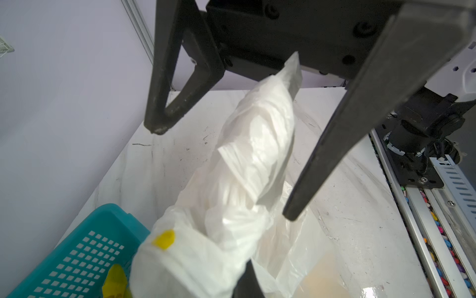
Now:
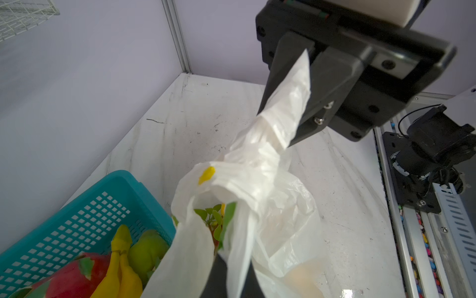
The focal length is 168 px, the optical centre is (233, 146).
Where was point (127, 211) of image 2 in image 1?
[120, 246]
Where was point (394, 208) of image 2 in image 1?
[397, 190]
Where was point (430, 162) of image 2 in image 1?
[422, 137]
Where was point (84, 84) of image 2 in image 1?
[59, 119]
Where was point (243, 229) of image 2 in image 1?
moved
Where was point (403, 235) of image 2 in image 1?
[412, 216]
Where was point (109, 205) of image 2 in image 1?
[99, 244]
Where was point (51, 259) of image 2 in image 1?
out of view
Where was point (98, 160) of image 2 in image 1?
[85, 196]
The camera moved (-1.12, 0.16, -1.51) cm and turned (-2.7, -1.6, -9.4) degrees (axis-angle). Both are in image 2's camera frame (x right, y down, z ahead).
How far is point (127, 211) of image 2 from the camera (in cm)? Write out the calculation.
Match in image 1: (120, 246)
Lens distortion: small, but non-square pixels can throw off triangulation
Estimated depth ~ 36.1 cm
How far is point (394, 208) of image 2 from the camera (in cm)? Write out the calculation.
Match in image 1: (397, 190)
Lens distortion: small
Corrected for the turn = (397, 190) rotated by (2.7, 1.6, 9.4) degrees = (395, 210)
Disparity in y = 210 - 208 = 2 px, too small to triangulate
Estimated depth ~ 35.6 cm
